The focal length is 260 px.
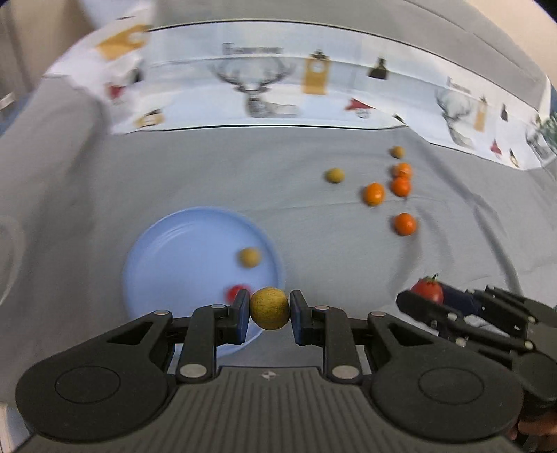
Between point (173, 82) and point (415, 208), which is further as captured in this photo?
point (173, 82)

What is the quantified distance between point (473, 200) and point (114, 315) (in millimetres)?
709

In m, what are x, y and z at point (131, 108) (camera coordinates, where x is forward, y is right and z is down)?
(0.460, -0.308, -0.272)

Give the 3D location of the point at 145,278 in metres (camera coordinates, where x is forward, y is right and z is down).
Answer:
(0.295, -0.158, 0.057)

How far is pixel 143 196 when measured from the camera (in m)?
0.37

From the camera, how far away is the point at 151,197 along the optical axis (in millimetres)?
370

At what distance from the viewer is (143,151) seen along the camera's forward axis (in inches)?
16.32

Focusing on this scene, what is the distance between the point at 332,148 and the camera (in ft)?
1.58

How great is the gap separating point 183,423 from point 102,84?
531 millimetres

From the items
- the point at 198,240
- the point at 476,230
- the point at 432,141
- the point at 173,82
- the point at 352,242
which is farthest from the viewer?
the point at 432,141

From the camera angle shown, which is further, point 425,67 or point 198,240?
point 425,67

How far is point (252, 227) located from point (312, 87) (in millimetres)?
430

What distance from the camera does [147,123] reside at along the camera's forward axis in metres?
0.45

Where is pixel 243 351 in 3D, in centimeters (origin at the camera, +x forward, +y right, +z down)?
(27.9, -3.3, 13.8)

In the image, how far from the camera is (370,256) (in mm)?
370

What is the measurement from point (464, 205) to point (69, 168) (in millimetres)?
735

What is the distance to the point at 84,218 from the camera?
30.2cm

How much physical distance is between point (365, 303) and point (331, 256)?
0.08m

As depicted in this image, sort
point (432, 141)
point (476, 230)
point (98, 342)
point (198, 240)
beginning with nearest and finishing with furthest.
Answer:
point (98, 342)
point (198, 240)
point (476, 230)
point (432, 141)

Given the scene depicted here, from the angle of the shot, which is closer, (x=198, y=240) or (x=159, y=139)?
(x=198, y=240)

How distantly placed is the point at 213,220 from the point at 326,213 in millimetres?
173

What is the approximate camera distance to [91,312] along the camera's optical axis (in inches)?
10.37

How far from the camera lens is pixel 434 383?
0.05m
